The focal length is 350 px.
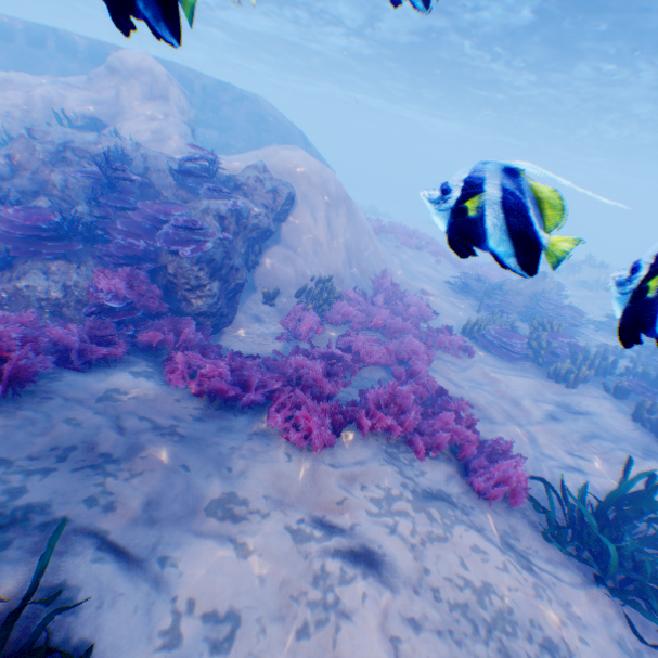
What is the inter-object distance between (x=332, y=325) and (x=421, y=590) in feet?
23.4

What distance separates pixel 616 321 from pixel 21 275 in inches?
818

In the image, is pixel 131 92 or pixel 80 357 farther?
pixel 131 92

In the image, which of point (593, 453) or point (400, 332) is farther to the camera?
point (400, 332)

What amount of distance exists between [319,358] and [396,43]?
28.5 metres

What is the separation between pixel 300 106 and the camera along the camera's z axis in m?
69.7

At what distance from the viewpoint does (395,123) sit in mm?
59445

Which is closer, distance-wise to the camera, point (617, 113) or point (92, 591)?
point (92, 591)

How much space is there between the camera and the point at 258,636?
8.68 ft

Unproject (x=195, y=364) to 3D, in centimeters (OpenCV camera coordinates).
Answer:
(-208, 56, 543)

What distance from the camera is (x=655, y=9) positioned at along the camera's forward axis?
1454 centimetres

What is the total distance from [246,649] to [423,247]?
19.6 meters

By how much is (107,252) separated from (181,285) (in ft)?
5.16

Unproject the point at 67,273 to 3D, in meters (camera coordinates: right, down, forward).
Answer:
(-4.79, -1.01, 6.40)

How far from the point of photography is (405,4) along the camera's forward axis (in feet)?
64.2

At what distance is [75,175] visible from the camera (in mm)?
6757

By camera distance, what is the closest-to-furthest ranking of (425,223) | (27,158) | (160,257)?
(160,257)
(27,158)
(425,223)

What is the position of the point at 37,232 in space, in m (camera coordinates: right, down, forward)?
(-5.04, -1.67, 6.05)

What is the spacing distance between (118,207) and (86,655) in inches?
311

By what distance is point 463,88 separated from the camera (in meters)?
31.4

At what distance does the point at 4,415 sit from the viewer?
342 cm

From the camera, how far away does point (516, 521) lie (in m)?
4.84

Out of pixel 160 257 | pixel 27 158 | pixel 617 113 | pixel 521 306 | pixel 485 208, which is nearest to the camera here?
pixel 485 208
